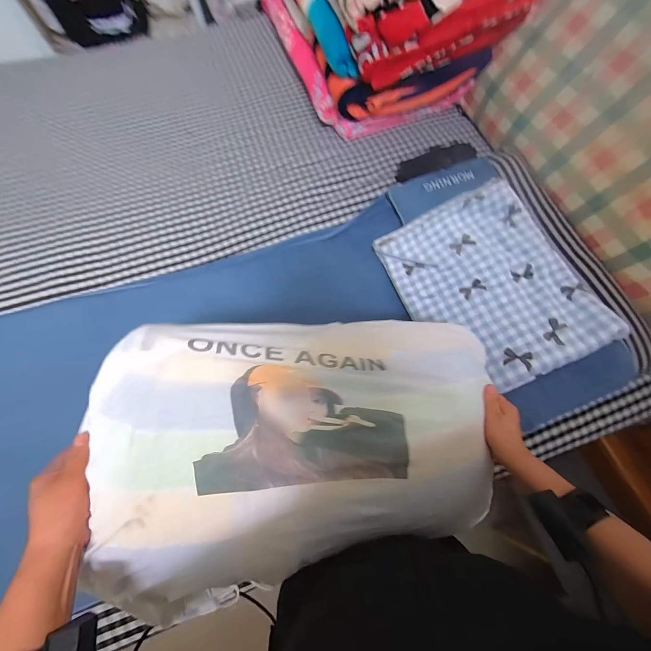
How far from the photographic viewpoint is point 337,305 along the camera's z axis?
788 millimetres

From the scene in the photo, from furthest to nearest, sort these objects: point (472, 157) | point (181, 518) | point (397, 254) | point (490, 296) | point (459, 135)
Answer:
point (459, 135) → point (472, 157) → point (397, 254) → point (490, 296) → point (181, 518)

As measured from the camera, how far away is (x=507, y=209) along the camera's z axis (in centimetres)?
66.9

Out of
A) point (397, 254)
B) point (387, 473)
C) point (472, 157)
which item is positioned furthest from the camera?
point (472, 157)

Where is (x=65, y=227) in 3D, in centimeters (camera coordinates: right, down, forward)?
(-74.8, -28.2, 79.4)

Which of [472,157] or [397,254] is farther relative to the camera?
[472,157]

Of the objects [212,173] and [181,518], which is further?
[212,173]

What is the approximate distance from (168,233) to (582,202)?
113.5 centimetres

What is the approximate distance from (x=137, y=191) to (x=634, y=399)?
4.719 feet

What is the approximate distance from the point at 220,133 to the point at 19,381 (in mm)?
913

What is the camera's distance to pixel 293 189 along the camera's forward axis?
85.1 centimetres

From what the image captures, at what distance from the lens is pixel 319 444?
35.9 centimetres

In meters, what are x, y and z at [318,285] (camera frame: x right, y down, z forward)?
(-0.021, -0.112, 0.782)

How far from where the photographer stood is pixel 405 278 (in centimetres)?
71.3

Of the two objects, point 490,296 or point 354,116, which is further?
point 354,116

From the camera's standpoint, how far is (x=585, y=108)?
2.226ft

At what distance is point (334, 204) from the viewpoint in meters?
0.835

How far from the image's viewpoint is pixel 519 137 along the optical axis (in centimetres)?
82.1

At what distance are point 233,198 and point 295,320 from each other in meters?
0.423

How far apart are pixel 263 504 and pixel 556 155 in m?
1.067

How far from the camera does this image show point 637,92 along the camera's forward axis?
23.37 inches

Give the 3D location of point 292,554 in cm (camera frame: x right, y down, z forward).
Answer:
(-4.5, 31.3, 37.8)

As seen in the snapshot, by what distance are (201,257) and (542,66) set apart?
3.389 feet
